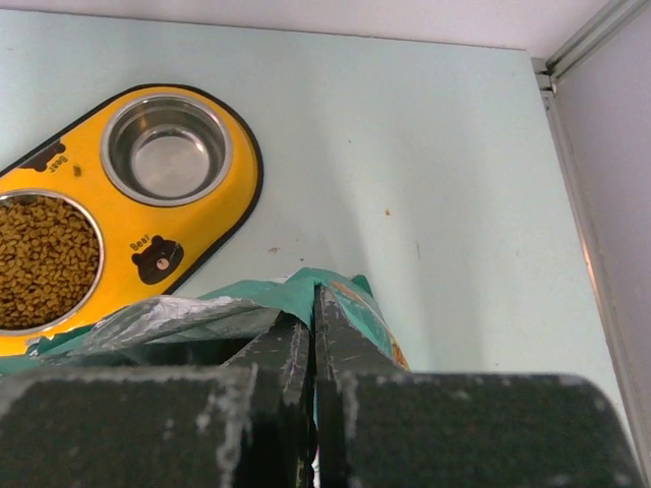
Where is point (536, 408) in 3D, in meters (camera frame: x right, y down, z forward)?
(0.016, 0.013, 0.034)

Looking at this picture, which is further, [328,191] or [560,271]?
[560,271]

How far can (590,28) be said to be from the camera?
64.6cm

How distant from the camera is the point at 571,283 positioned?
0.587 meters

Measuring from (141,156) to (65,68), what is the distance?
14.7cm

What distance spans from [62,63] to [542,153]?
64.4cm

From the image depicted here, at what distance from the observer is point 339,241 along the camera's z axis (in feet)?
1.721

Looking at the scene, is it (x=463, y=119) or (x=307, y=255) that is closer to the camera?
(x=307, y=255)

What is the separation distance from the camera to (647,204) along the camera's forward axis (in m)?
0.594

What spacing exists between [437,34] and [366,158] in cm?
23.3

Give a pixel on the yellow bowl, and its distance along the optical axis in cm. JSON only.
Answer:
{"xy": [110, 219], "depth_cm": 42.4}

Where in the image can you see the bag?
(166,317)

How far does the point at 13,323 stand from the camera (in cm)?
38.7

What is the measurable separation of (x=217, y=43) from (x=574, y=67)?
553mm

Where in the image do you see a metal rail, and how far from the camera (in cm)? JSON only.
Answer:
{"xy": [583, 41], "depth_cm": 66.3}

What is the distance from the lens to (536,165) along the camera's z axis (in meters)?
0.630

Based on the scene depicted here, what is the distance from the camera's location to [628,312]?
621mm

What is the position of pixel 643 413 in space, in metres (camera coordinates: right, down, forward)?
(0.434, 0.231, 0.600)

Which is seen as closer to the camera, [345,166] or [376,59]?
[345,166]

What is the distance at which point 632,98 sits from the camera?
60.8 cm
